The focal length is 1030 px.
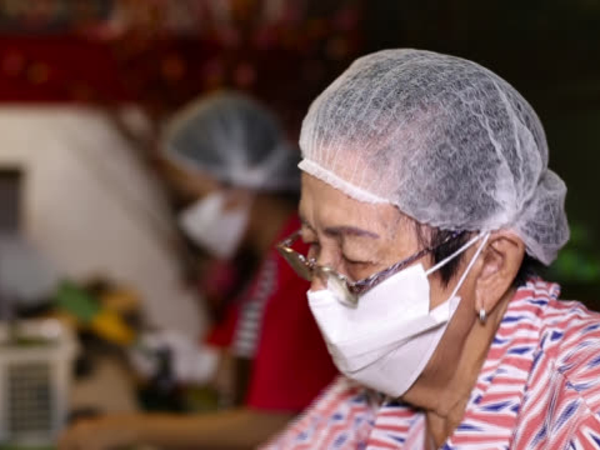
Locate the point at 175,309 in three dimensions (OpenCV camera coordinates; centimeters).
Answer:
(-50, 34, 417)

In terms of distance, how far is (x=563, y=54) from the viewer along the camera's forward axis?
7.92 ft

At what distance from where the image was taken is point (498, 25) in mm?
2598

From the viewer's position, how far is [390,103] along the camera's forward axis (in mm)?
1023

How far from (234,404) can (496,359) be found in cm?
186

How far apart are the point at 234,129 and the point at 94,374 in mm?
1200

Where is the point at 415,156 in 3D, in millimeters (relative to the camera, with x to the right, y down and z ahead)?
(115, -68, 1022)

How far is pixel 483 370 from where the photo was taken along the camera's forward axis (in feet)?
3.55

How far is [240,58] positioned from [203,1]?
0.26 m

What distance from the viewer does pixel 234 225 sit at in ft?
7.80

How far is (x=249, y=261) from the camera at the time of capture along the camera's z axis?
2624 mm

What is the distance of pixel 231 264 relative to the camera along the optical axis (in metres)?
2.81

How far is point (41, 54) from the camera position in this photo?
3798mm

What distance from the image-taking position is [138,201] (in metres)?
4.09

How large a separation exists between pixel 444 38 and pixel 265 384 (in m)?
1.33

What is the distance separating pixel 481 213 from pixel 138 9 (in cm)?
296

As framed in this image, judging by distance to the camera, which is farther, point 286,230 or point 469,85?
point 286,230

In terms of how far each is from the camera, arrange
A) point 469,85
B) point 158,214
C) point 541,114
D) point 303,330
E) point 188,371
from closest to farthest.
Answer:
point 469,85 → point 303,330 → point 541,114 → point 188,371 → point 158,214

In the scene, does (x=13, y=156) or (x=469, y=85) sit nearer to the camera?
(x=469, y=85)

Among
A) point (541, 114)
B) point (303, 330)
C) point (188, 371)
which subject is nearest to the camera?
point (303, 330)

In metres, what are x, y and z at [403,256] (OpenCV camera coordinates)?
(0.11, 0.03, 1.07)

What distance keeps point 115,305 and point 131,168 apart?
63cm

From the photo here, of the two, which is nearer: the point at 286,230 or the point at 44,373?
the point at 286,230
